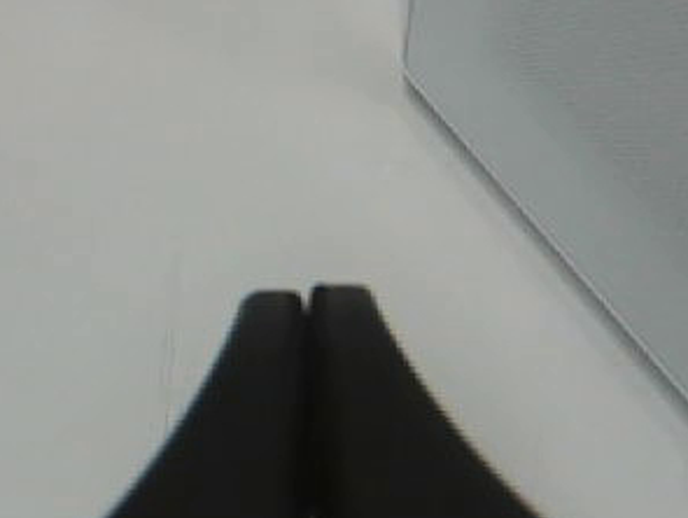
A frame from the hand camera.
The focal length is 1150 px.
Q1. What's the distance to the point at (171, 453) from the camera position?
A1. 0.090 m.

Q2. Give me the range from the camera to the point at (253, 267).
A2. 0.426 m.

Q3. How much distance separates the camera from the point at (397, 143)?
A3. 0.465 m.

